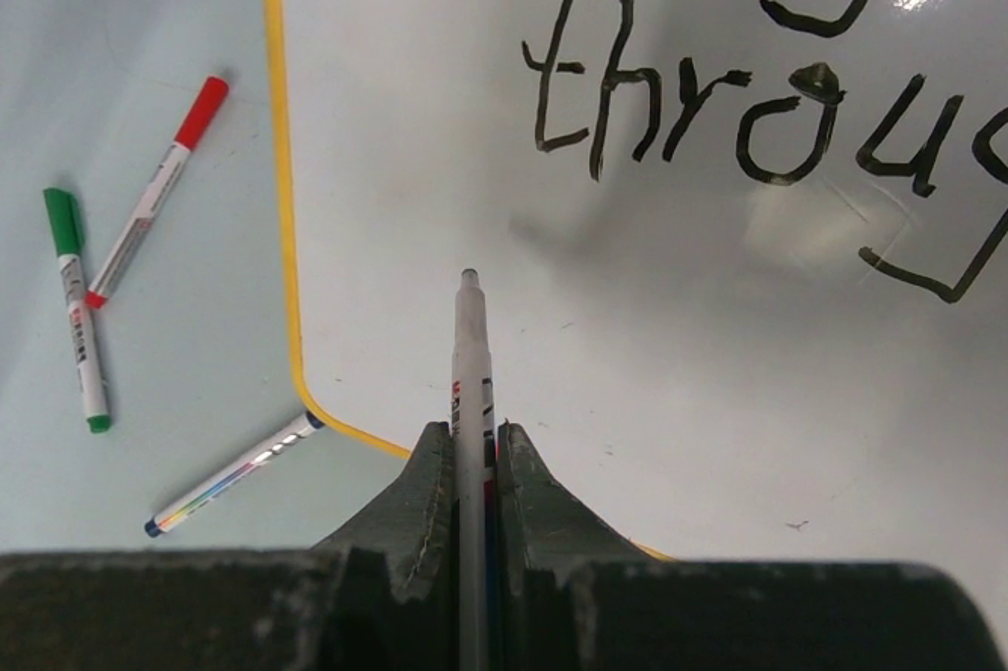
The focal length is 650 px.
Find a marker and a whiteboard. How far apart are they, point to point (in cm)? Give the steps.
Marker: at (212, 94), depth ≈ 35.4 cm
Whiteboard: at (804, 328), depth ≈ 18.7 cm
Difference in the image plane ≈ 27.8 cm
Depth difference = 35.4 - 18.7 = 16.7 cm
Distance = √(difference in the image plane² + depth difference²) = √(27.8² + 16.7²) = 32.4 cm
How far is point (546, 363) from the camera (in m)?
0.230
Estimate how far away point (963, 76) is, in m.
0.140
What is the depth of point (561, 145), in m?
0.181
